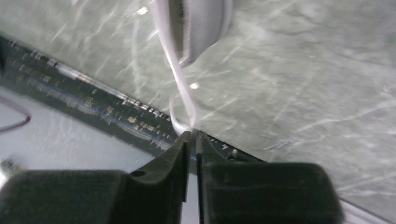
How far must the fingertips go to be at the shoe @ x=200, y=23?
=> about 8.9 cm
